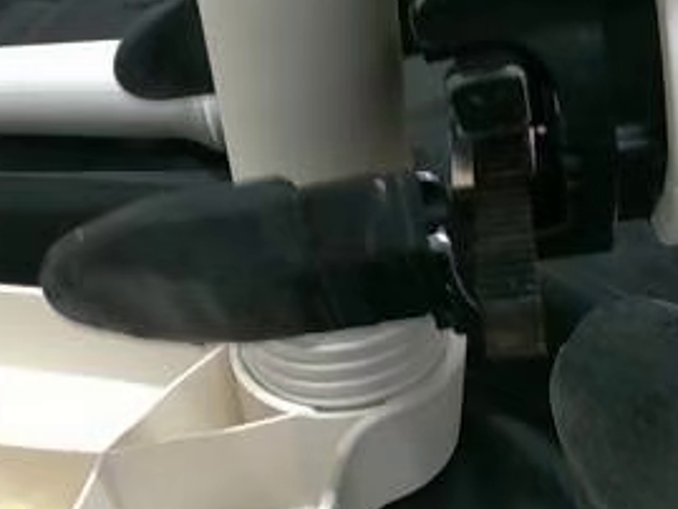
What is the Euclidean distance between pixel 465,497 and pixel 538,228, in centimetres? About 10 cm apart.
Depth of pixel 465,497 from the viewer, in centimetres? I'd estimate 26 cm.
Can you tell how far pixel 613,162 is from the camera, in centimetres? Estimated at 17 cm.
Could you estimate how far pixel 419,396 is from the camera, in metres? Pixel 419,396 sits about 0.24 m away.
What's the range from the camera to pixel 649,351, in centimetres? Its depth is about 9 cm.
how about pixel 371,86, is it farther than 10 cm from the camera yes
